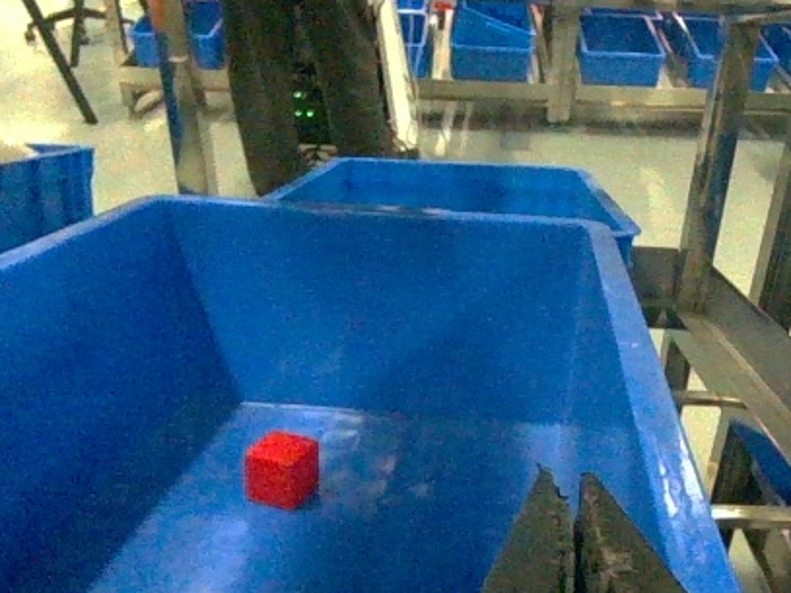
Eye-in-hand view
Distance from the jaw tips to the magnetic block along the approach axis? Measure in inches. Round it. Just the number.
12
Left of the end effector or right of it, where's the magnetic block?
left
